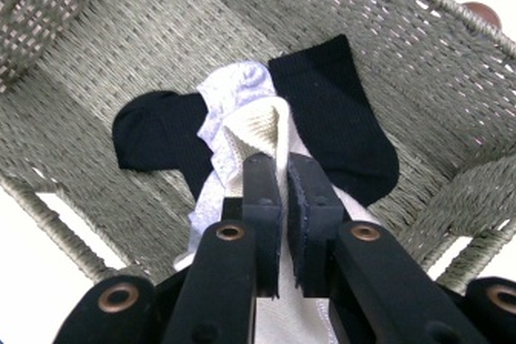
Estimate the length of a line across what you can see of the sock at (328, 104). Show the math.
Physical span ≈ 14.6 cm
Edges: (306, 51), (371, 202)
Span in the image = √((371 − 306)² + (202 − 51)²) = 164 px
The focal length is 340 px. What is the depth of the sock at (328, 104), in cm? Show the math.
Depth = focal length × physical span ÷ span in the image = 340 × 14.6 ÷ 164 = 30.3 cm
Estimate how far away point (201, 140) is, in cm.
29.6
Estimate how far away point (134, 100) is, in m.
0.312
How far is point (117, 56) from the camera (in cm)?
33.1
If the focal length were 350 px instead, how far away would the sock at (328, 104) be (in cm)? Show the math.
Depth = focal length × physical span ÷ span in the image = 350 × 14.6 ÷ 164 = 31.2 cm
